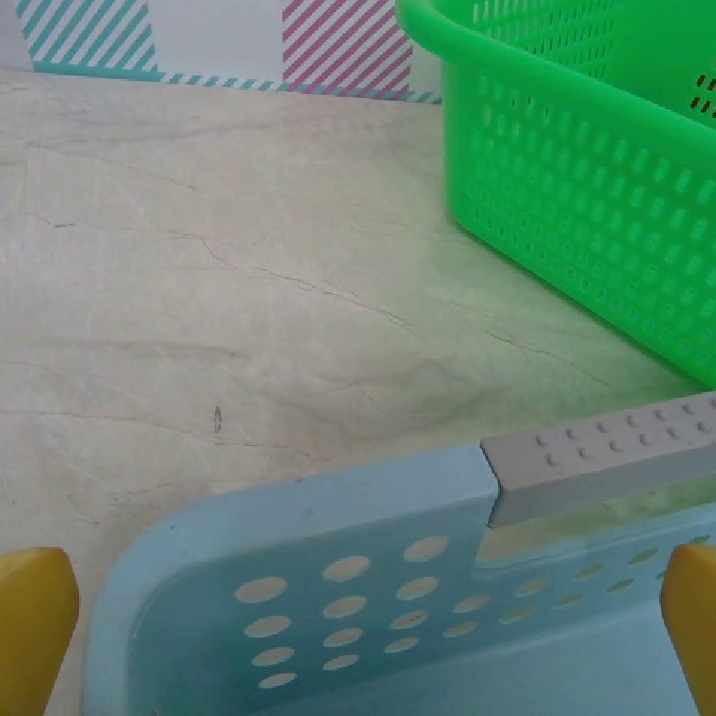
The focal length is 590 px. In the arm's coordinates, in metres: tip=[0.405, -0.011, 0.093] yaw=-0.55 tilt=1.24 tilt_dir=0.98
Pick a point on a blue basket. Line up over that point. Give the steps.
Blue basket: at (330, 592)
Where the gripper would land: (350, 658)
Gap right in the picture ≈ -0.006 m
Gap up in the picture ≈ 0.004 m
Picture right, in the arm's axes = (cos(yaw), sin(yaw)) = (cos(-0.55), sin(-0.55)) = (0.853, -0.523)
Picture up, in the arm's axes = (-sin(yaw), cos(yaw)) = (0.523, 0.853)
Move = gap right * picture right + gap up * picture up = -0.006 * (0.853, -0.523) + 0.004 * (0.523, 0.853) = (-0.003, 0.007) m
New position = tip + move = (0.405, -0.011) + (-0.003, 0.007) = (0.402, -0.004) m
Length of the move = sqrt((-0.003)^2 + 0.007^2) = 0.008 m
Already lined up (within 0.02 m)? 0.008 < 0.02, so yes
